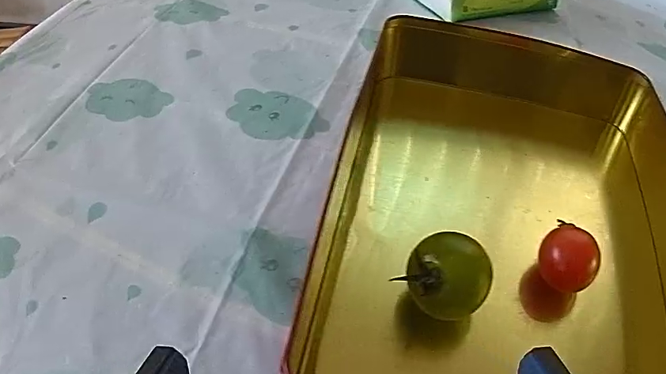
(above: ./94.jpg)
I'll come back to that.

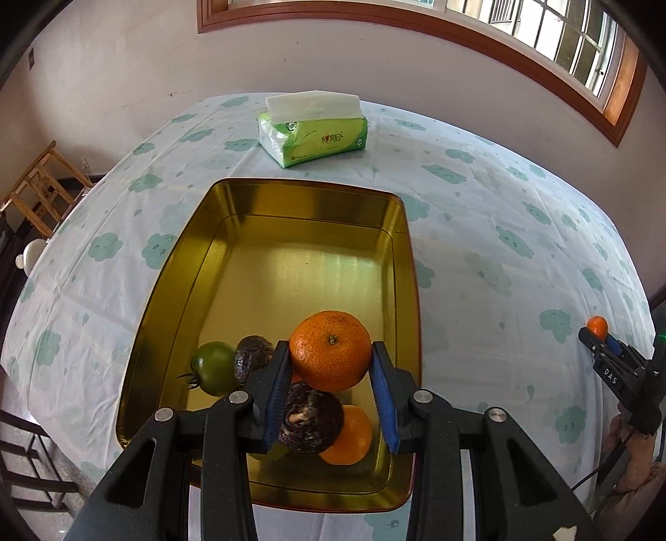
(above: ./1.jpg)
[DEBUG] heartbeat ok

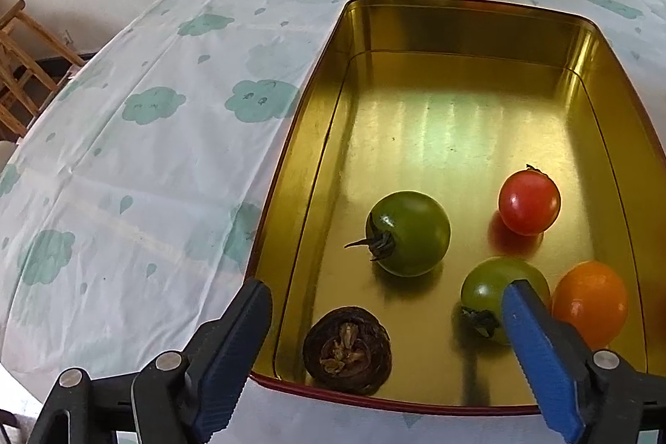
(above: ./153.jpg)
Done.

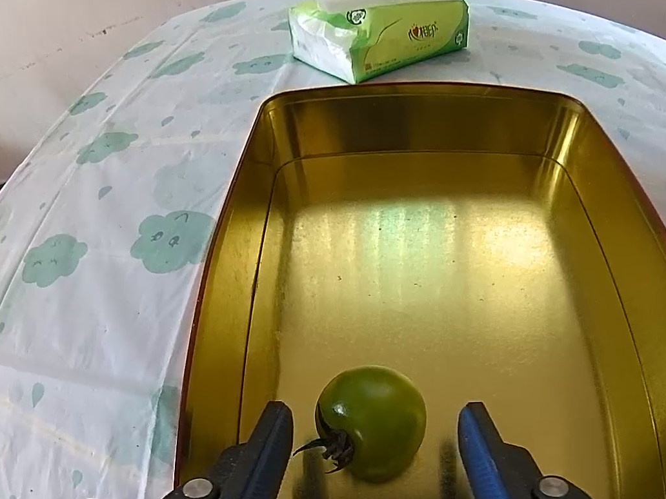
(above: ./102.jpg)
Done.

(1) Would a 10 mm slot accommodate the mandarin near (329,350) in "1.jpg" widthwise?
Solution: Nope.
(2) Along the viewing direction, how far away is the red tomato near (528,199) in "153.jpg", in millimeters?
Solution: ~162 mm.
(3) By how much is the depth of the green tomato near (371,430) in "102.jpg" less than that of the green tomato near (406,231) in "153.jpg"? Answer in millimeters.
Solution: 33 mm.
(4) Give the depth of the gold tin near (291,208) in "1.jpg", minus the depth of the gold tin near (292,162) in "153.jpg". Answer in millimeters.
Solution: 78 mm.
